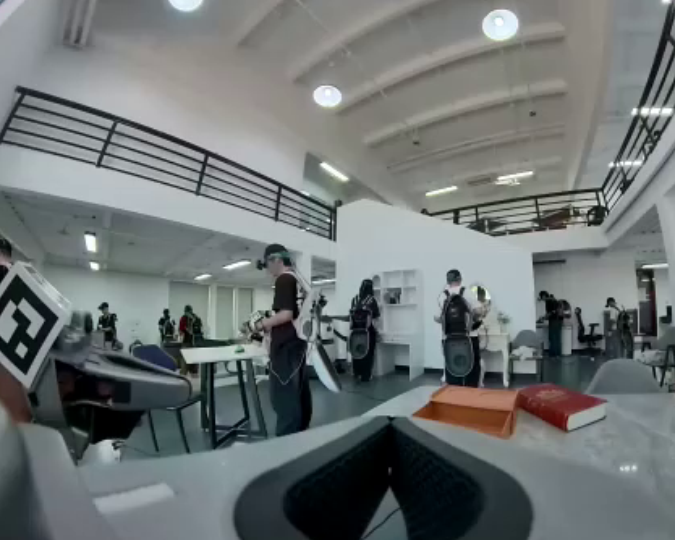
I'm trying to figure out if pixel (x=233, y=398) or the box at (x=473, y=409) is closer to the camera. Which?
the box at (x=473, y=409)
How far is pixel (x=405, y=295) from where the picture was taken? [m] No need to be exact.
approx. 4.22 m
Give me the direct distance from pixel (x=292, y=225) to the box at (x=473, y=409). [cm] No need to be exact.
approx. 484 cm
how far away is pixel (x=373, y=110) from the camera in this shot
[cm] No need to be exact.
approx. 598 cm
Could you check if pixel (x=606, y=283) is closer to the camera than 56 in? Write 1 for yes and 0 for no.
0
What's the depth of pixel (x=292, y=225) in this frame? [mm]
approx. 5009 mm
